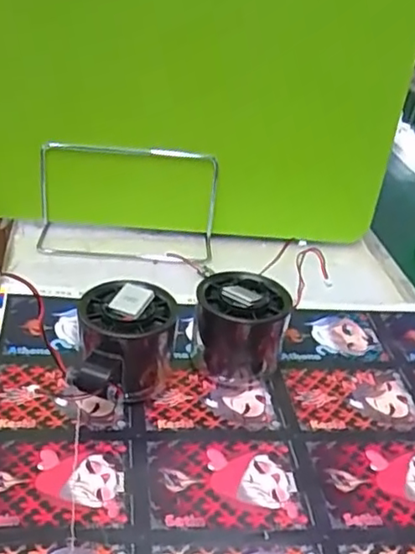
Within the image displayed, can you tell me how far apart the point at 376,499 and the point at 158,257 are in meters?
0.266

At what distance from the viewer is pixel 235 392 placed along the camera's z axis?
0.381 metres

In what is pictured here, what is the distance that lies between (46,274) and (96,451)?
0.184 m

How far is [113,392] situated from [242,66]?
8.21 inches

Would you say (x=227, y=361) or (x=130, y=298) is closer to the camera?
(x=130, y=298)

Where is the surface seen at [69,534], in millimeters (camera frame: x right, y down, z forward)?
(-65, 122, 279)

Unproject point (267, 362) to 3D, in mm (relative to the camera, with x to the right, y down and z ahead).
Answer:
(39, 56, 400)

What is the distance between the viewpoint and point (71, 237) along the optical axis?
1.742 ft

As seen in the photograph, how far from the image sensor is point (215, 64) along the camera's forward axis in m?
0.359

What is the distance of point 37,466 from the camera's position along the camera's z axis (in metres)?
0.312

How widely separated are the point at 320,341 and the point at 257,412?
9.3cm

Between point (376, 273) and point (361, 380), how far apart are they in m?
0.156

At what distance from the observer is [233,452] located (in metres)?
0.338

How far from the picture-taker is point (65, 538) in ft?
0.904

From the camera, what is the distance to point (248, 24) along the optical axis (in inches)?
13.45

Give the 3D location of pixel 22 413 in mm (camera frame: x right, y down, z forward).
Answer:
(-108, 79, 346)

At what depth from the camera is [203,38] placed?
1.046 ft

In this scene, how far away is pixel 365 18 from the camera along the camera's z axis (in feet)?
1.386

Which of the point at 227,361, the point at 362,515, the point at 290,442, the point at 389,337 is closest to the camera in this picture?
the point at 362,515

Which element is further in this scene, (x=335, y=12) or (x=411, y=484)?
(x=335, y=12)

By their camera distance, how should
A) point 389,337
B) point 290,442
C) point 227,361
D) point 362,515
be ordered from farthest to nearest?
point 389,337 > point 227,361 > point 290,442 > point 362,515

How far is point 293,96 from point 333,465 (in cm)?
25.9
